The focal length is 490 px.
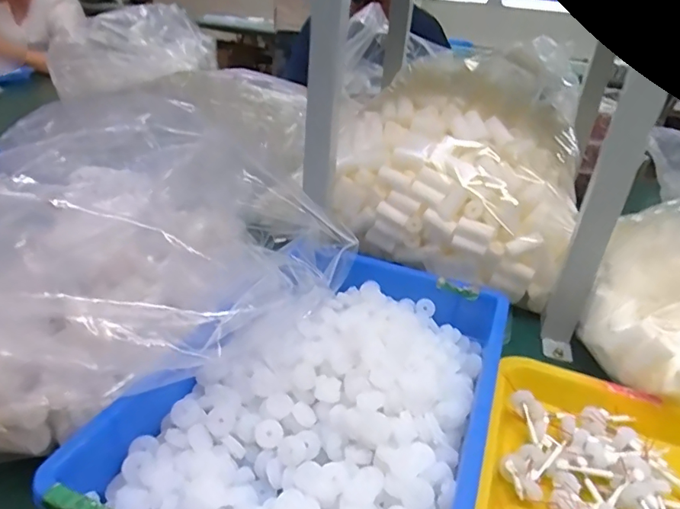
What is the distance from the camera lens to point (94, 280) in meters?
0.444

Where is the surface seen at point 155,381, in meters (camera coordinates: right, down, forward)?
(-0.134, 0.092, 0.359)

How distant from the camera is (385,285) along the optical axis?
557mm

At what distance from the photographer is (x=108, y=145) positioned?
44.8cm

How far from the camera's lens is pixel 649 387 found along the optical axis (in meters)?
0.430

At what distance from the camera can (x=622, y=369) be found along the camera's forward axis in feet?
1.468

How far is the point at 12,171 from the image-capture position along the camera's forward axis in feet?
1.287

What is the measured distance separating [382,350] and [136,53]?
88.3cm

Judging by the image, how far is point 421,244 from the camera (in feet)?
1.947

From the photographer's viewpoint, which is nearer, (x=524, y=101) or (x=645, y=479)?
(x=645, y=479)

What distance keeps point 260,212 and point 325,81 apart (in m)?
0.154

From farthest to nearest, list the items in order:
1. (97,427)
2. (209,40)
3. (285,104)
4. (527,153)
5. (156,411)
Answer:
(209,40) > (285,104) > (527,153) > (156,411) > (97,427)

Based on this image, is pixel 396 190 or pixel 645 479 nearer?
pixel 645 479

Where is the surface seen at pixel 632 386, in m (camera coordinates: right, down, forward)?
(0.261, 0.118, 0.441)

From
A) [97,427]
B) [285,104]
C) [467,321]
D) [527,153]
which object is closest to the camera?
[97,427]

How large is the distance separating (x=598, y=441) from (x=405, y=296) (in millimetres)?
230

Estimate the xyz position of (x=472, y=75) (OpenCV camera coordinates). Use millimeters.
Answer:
(169, -230, 631)

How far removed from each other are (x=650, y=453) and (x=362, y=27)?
731 millimetres

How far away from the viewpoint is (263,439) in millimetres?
369

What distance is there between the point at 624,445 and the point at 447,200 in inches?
11.60

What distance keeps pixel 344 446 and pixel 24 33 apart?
175.4 centimetres

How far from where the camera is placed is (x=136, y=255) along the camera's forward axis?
1.498 ft

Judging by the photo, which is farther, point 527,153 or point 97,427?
point 527,153
